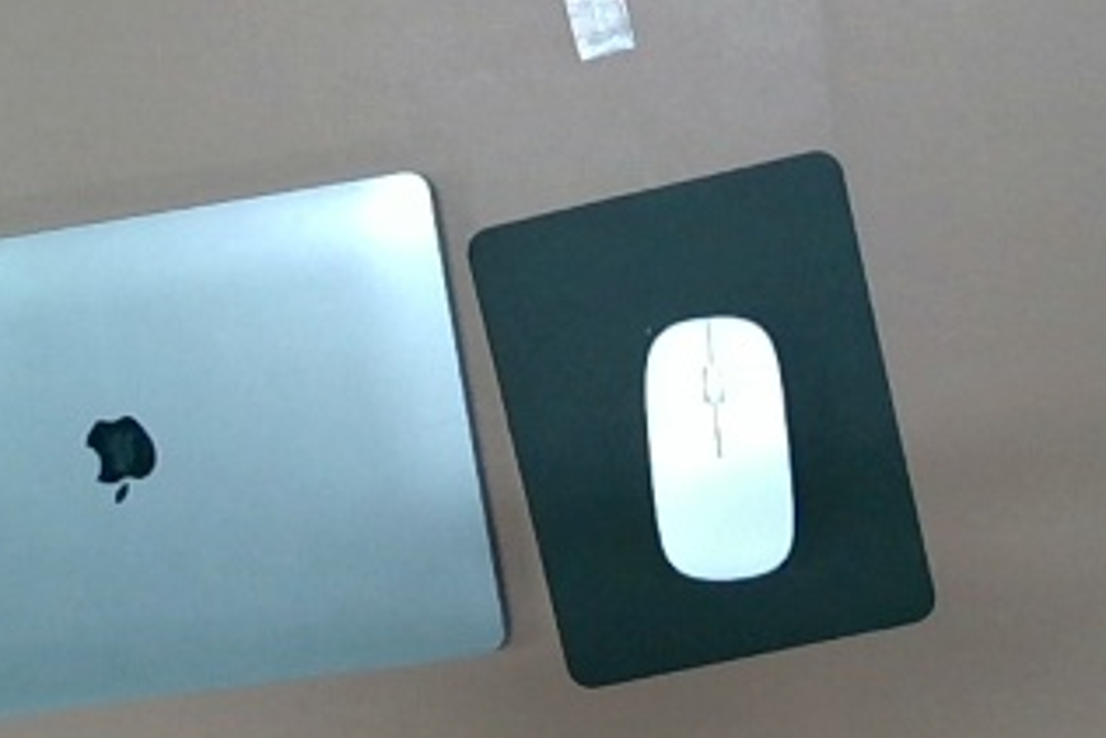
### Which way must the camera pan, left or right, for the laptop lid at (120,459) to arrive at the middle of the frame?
left

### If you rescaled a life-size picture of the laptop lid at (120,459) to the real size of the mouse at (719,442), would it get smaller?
yes

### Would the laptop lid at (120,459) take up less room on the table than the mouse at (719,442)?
no

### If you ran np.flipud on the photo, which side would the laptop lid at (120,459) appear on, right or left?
left

